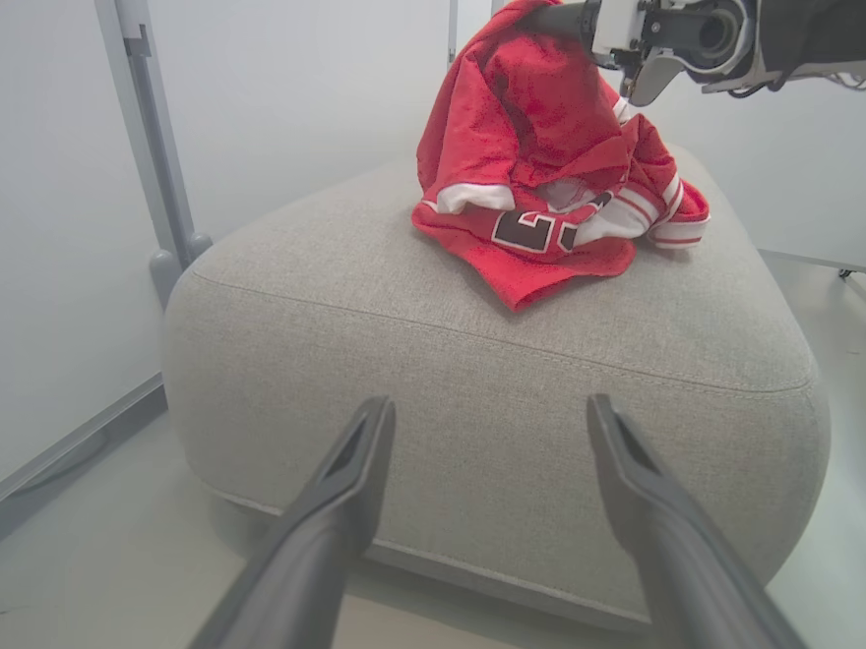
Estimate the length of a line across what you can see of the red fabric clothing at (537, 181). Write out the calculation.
True size ≈ 19.5 cm
Edge pixels: (451, 66), (608, 276)
Size in pixels = √((608 - 451)² + (276 - 66)²) = 262 px
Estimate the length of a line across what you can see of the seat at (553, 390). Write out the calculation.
True size ≈ 51.1 cm
Edge pixels: (170, 409), (821, 378)
Size in pixels = √((821 - 170)² + (409 - 378)²) = 652 px
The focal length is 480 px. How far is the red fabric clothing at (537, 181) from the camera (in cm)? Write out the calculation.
Depth = focal length × true size / size in pixels = 480 × 19.5 / 262 = 35.7 cm
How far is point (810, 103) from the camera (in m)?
1.169
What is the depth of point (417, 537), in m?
0.401
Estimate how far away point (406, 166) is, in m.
0.603
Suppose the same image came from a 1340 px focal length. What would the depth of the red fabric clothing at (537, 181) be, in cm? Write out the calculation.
Depth = focal length × true size / size in pixels = 1340 × 19.5 / 262 = 99.7 cm
